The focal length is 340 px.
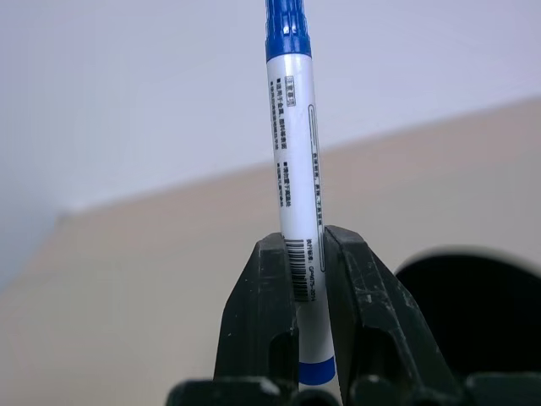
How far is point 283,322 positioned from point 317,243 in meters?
0.036

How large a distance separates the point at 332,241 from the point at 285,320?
3.0 cm

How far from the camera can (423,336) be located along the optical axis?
61 mm

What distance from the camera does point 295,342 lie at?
0.062m

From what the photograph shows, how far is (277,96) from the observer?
0.293 ft

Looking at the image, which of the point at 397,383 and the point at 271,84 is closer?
the point at 397,383

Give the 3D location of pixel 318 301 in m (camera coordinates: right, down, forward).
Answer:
(0.014, 0.027, 0.094)

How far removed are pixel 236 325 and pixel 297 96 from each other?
5.9 centimetres

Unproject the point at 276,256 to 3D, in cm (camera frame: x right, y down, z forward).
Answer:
(0.1, 1.2, 7.8)

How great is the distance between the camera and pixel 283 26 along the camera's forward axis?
0.286 ft

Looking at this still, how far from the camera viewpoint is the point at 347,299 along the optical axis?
6.7cm

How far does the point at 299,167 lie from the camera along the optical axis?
91mm

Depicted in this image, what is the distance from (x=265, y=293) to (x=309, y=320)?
0.034 metres

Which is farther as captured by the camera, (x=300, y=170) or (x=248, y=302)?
(x=300, y=170)

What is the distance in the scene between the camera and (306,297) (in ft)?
0.308

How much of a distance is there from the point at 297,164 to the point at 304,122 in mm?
11

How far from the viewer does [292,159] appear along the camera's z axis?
0.091 m

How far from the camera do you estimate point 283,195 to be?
9.3 centimetres

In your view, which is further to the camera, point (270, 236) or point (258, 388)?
point (270, 236)

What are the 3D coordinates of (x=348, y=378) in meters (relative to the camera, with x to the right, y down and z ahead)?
(0.016, 0.035, 0.066)
